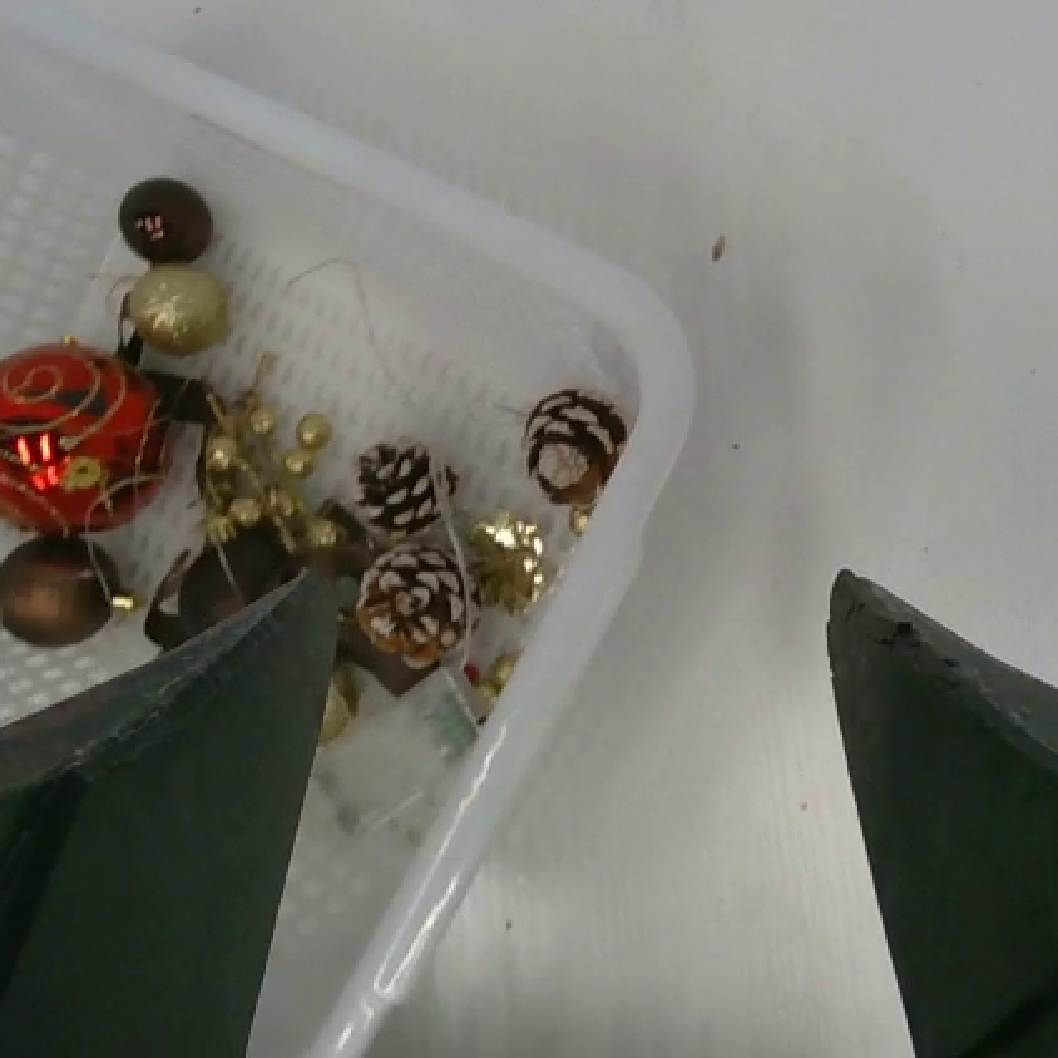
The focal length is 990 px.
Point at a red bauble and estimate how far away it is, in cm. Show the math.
Position in the image: (63, 424)
Endpoints: (61, 344), (61, 532)
Span in the image = 532 - 344 = 188 px
Actual span: about 7.3 cm
Distance from the camera = focal length * actual span / span in the image = 990 * 7.3 / 188 = 38.4 cm
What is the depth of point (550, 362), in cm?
37.0
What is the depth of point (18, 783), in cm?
7.2
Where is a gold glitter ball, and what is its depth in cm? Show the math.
Position in the image: (510, 550)
Endpoints: (501, 512), (515, 611)
Span in the image = sqrt((515 - 501)^2 + (611 - 512)^2) = 100 px
Actual span: about 3.7 cm
Distance from the camera = focal length * actual span / span in the image = 990 * 3.7 / 100 = 36.6 cm
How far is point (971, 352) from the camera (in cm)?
33.0
